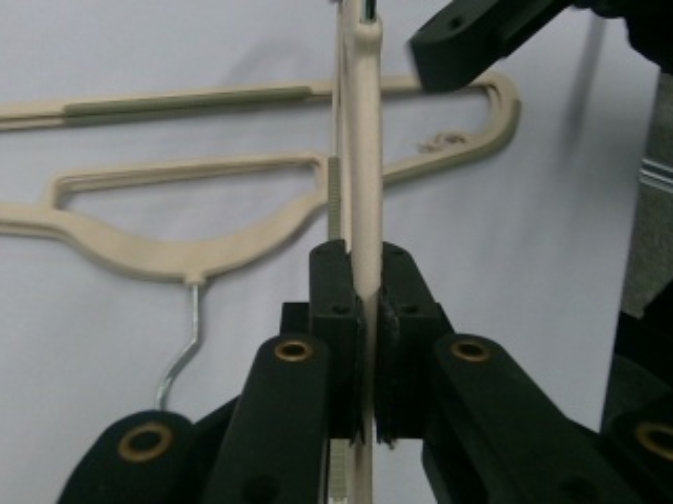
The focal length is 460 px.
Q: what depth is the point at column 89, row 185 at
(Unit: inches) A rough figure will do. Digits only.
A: 10
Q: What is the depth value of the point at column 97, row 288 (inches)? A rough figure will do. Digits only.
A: 9
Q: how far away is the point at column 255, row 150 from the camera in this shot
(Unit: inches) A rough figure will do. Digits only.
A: 11
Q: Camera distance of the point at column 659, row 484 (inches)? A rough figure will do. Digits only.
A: 2
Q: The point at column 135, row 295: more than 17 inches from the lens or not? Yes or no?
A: No.
